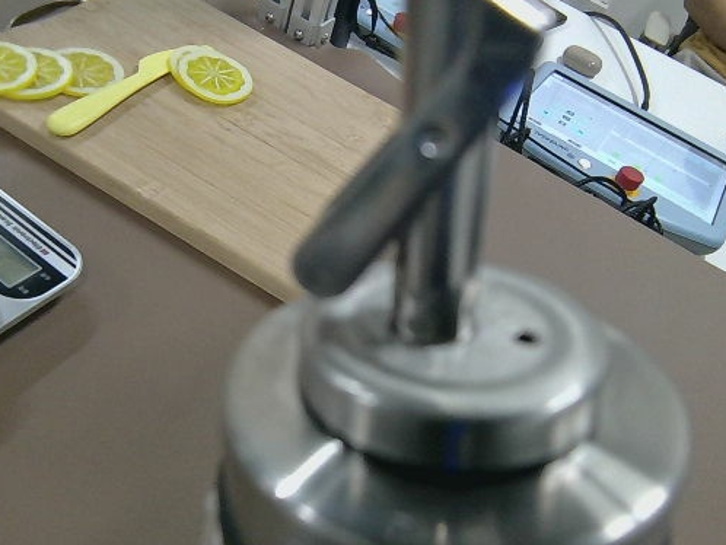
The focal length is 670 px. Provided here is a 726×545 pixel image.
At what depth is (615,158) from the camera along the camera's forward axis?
822 millimetres

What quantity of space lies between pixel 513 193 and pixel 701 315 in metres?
0.176

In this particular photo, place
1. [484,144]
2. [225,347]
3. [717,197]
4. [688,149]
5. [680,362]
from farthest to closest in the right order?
[688,149], [717,197], [680,362], [225,347], [484,144]

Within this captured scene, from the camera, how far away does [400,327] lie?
0.475 ft

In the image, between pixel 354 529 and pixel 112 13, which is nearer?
pixel 354 529

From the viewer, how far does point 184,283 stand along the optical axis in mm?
414

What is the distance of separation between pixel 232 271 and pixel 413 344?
30.3 centimetres

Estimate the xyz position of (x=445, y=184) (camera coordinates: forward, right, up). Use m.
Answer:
(0.125, 0.015, 0.016)

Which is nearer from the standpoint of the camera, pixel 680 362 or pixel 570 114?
pixel 680 362

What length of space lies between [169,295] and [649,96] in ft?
2.703

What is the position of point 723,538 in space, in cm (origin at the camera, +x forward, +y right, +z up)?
(40.5, 21.4, -15.8)

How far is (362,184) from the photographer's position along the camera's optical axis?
0.416 feet

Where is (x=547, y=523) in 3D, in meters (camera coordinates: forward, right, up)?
(0.129, 0.035, -0.048)

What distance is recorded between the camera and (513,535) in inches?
5.00

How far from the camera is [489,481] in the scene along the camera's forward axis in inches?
5.19

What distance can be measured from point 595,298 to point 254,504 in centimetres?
43.2

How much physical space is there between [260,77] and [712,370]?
0.415 metres

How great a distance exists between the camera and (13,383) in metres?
0.338

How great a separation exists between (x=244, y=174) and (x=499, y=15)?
1.232 feet

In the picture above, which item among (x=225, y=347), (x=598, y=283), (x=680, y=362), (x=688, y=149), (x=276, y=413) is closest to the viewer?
(x=276, y=413)

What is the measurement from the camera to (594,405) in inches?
5.49

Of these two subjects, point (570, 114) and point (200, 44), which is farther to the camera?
point (570, 114)

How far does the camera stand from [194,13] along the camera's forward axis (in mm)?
591
